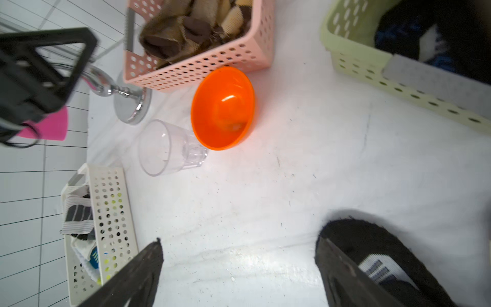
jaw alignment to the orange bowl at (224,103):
Left by 1.0 inches and up by 1.1 inches
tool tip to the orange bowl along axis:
9.0 inches
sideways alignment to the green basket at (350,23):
Right by 4.7 inches
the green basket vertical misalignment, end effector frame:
Up by 4.8 inches
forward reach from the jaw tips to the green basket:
6.4 inches
